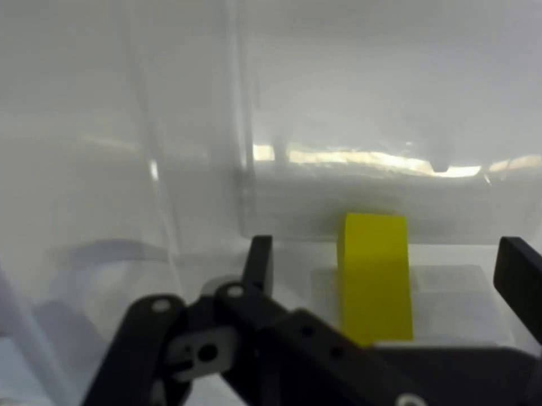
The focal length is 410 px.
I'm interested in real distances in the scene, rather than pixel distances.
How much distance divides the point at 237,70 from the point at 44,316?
0.573 ft

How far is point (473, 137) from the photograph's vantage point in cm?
16.8

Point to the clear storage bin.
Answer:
(420, 96)

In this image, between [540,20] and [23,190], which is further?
[23,190]

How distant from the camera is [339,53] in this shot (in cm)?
15.1

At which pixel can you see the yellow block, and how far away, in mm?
[375,276], 164 mm

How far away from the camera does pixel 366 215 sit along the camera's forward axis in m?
0.177

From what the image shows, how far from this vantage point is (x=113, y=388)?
0.274 ft

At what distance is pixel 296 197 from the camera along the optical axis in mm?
188

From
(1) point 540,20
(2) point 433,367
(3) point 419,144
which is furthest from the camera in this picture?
(3) point 419,144

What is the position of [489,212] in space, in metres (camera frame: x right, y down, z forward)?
(0.104, 0.005, 0.190)

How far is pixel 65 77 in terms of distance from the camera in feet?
0.525

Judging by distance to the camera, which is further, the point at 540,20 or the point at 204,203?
the point at 204,203

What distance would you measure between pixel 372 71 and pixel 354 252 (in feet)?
0.237

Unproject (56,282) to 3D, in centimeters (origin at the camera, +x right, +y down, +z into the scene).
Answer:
(-10.9, 4.0, 22.0)

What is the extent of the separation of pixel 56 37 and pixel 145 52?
0.031 m

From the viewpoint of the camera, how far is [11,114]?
0.169 m

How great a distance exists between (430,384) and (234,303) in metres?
0.052

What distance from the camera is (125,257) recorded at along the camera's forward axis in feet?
0.683
